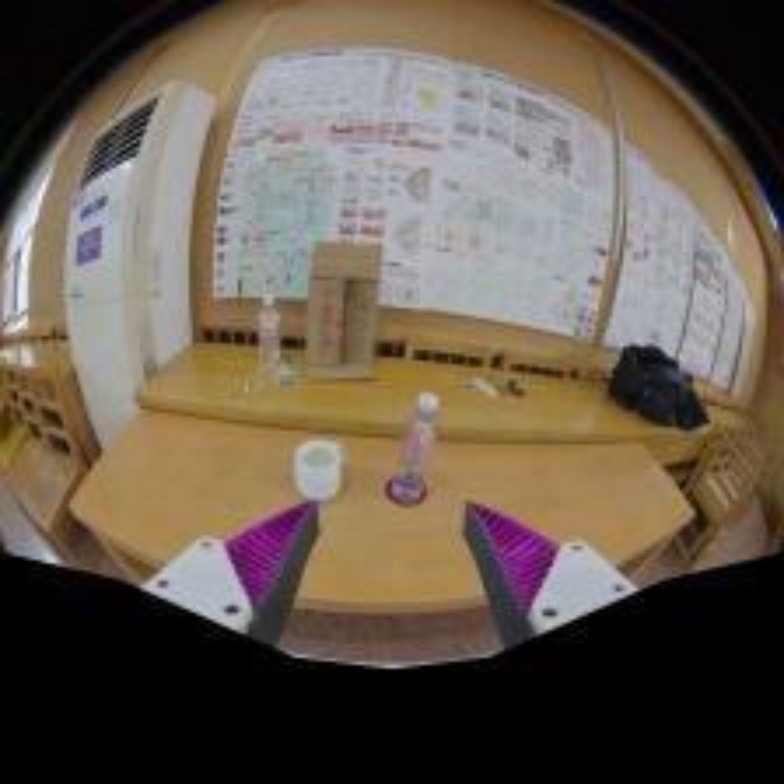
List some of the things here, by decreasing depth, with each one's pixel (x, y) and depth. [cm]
wooden chair: [603, 372], 130.6 cm
wooden chair: [516, 362], 125.0 cm
wooden chair: [418, 348], 118.9 cm
large paper poster: [484, 194], 92.4 cm
clear plastic bottle: [267, 316], 88.2 cm
cardboard box: [344, 278], 87.5 cm
white mug: [316, 463], 59.9 cm
clear plastic bottle: [425, 418], 50.5 cm

